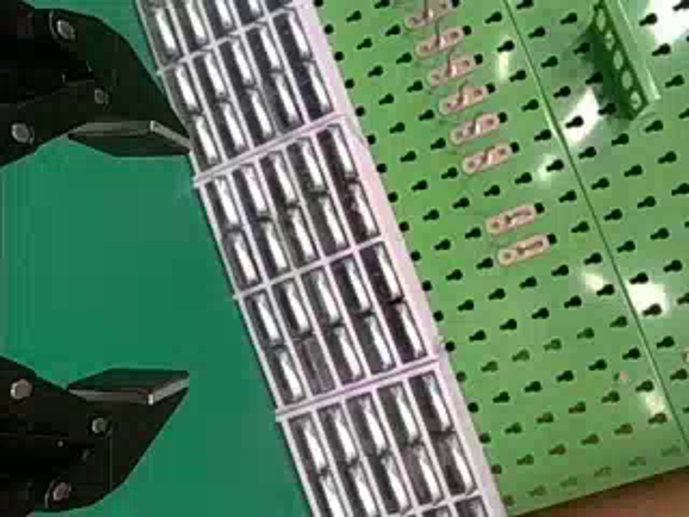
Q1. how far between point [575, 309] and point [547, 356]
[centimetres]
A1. 8.2cm

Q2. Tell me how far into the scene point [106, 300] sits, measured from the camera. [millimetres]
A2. 442mm

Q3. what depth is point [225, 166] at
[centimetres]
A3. 63.6cm

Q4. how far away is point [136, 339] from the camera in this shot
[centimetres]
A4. 45.4cm

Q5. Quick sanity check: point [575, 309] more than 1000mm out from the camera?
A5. no

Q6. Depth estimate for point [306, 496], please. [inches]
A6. 23.3in

